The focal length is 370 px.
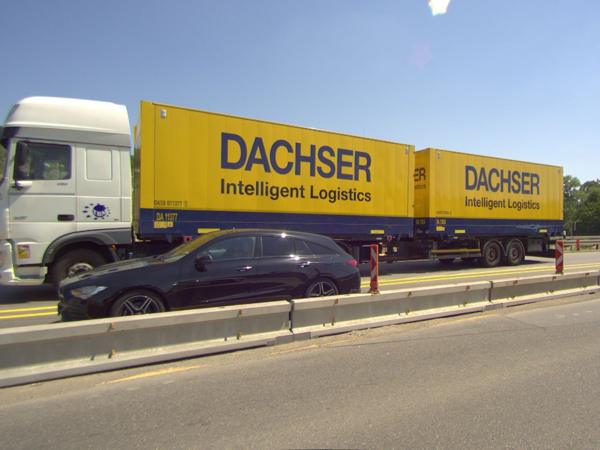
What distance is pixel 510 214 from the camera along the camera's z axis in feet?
44.5

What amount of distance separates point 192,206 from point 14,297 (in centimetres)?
370

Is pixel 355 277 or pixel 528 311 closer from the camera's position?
pixel 355 277

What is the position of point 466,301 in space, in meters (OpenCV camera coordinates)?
(2.93, 1.30, 6.31)

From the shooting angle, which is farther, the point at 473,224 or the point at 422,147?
the point at 473,224

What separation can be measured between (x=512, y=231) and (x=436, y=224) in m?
4.13

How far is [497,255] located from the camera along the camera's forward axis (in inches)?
534

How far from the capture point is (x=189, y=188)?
851 centimetres

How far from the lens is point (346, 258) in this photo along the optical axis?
18.0ft

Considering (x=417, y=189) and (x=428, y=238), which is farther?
(x=428, y=238)

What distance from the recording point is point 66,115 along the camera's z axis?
7.56 meters

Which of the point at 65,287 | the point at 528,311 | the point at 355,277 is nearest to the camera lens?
the point at 355,277

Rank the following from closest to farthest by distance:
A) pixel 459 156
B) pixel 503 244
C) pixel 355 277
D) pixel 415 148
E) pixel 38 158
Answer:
1. pixel 355 277
2. pixel 38 158
3. pixel 415 148
4. pixel 459 156
5. pixel 503 244

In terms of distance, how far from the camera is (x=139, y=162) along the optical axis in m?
8.08

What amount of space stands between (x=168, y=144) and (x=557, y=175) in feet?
50.7

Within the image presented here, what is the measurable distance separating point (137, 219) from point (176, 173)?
1.25 m

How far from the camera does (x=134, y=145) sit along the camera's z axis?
26.4 feet

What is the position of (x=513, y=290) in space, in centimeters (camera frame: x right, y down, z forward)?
(418, 123, 696)

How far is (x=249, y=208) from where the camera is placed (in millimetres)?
9127

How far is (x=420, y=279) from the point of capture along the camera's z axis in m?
9.99

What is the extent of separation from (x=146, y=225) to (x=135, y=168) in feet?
3.84

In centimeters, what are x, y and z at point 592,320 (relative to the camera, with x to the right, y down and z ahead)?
(477, 149, 569)

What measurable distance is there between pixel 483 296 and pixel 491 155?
8.51 m
